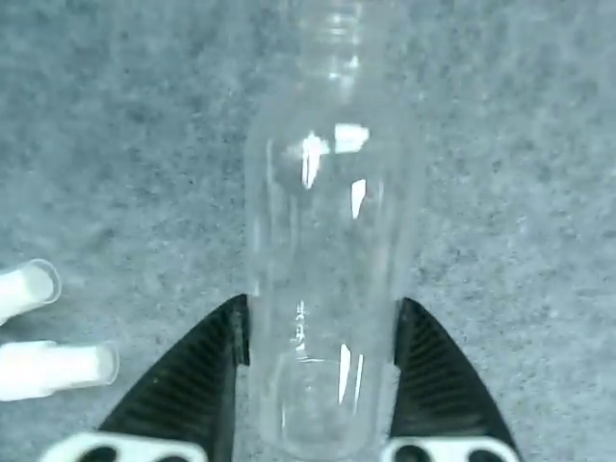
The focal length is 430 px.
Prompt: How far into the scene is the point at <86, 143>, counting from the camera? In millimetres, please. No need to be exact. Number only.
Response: 152

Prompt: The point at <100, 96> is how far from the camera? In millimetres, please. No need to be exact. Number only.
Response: 147

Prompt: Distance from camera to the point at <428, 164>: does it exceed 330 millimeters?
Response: no

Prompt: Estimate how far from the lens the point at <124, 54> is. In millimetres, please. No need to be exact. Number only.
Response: 142

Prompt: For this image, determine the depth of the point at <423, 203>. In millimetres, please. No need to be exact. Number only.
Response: 162

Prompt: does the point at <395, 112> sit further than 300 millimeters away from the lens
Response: no

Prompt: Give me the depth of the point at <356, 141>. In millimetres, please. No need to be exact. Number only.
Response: 135

